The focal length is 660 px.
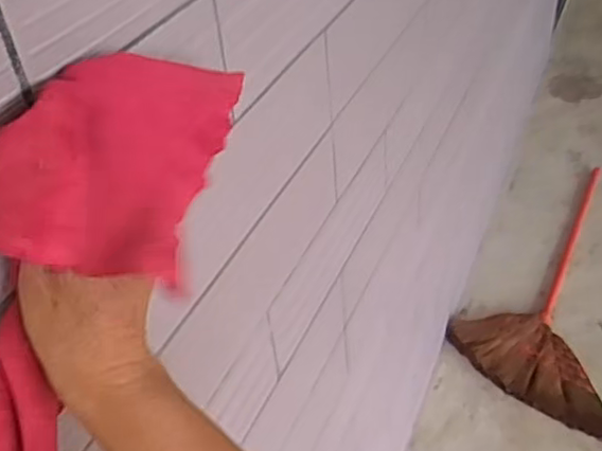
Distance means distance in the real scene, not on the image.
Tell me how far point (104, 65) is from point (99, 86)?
0.015 m

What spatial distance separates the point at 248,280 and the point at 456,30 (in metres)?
0.611

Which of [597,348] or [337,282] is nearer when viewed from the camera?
[337,282]

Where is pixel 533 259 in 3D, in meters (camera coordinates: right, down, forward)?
(0.634, 0.095, 1.767)

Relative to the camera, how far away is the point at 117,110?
30.6 cm

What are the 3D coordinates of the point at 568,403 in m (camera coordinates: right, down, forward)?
(0.596, 0.397, 1.465)

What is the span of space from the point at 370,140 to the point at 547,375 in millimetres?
996

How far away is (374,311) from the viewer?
0.970 m

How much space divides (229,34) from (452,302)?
4.243 feet

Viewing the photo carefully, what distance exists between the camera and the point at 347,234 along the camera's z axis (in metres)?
0.767

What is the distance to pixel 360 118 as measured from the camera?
2.307 ft

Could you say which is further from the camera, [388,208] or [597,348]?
[597,348]

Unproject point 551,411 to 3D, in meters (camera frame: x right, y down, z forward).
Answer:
(0.553, 0.409, 1.456)

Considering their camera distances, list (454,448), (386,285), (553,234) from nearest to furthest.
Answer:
(386,285) < (454,448) < (553,234)

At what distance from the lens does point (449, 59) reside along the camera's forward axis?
1.009m

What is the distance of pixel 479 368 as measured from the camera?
1.562 m

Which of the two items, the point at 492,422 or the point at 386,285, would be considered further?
the point at 492,422

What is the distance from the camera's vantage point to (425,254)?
1.200m

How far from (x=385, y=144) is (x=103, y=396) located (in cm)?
57.1

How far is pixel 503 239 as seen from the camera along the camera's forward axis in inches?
70.82

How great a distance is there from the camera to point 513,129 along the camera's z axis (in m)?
1.968

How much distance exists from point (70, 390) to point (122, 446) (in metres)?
0.033

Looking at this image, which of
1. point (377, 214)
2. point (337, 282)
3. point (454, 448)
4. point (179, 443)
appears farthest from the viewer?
point (454, 448)
